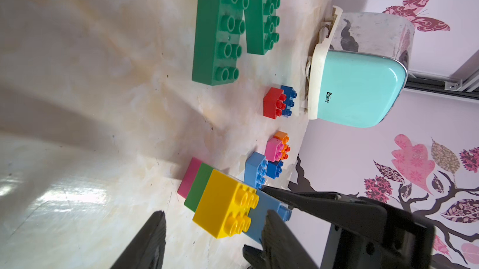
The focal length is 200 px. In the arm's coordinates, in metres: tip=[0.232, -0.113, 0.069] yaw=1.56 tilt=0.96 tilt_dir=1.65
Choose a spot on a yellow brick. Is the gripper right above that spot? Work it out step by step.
Yellow brick: pixel (228, 198)
Going straight down, the gripper lands at: (139, 176)
Gap right in the picture ≈ 0.022 m
Gap up in the picture ≈ -0.005 m
Picture right, in the arm's axes = (cos(yaw), sin(yaw)) = (cos(1.56), sin(1.56)) = (0.011, 1.000)
Picture up, in the arm's axes = (-sin(yaw), cos(yaw)) = (-1.000, 0.011)
Move = gap right · picture right + gap up · picture up = 0.022 · (0.011, 1.000) + (-0.005) · (-1.000, 0.011) = (0.005, 0.022) m
Target = tip + move = (0.232, -0.113) + (0.005, 0.022) = (0.237, -0.091) m
Length of the move = √(0.005² + 0.022²) = 0.023 m
Lined up (within 0.02 m)? 0.023 ≥ 0.02, so no
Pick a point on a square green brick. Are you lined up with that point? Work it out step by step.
Square green brick: pixel (188, 203)
Going straight down, the gripper lands at: (139, 176)
Gap right in the picture ≈ 0.020 m
Gap up in the picture ≈ -0.026 m
Picture right, in the arm's axes = (cos(yaw), sin(yaw)) = (cos(1.56), sin(1.56)) = (0.011, 1.000)
Picture up, in the arm's axes = (-sin(yaw), cos(yaw)) = (-1.000, 0.011)
Move = gap right · picture right + gap up · picture up = 0.020 · (0.011, 1.000) + (-0.026) · (-1.000, 0.011) = (0.026, 0.020) m
Target = tip + move = (0.232, -0.113) + (0.026, 0.020) = (0.258, -0.093) m
Length of the move = √(0.026² + 0.020²) = 0.033 m
Lined up (within 0.02 m)? 0.033 ≥ 0.02, so no
